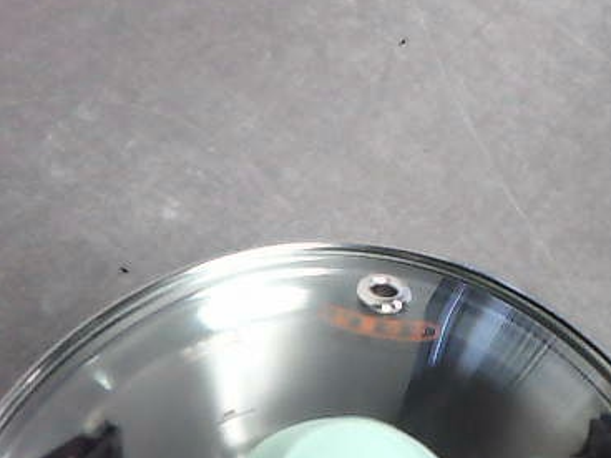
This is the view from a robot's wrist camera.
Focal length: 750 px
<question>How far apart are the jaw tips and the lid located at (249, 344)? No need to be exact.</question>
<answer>approximately 6 cm</answer>
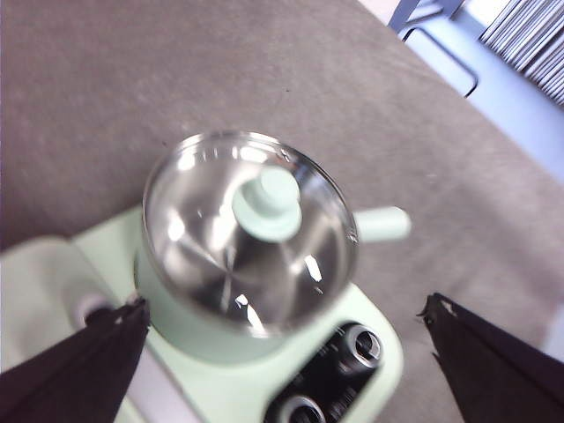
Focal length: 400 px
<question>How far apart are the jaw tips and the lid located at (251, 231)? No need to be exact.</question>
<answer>approximately 14 cm</answer>
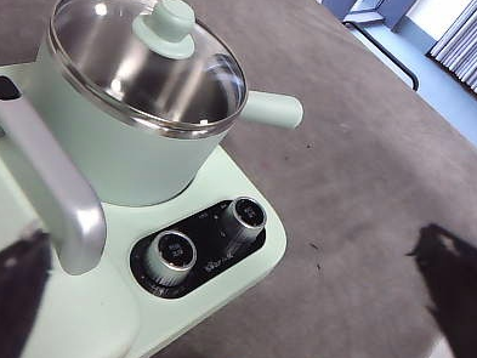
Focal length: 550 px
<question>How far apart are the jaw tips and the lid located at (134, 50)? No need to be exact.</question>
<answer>approximately 29 cm</answer>
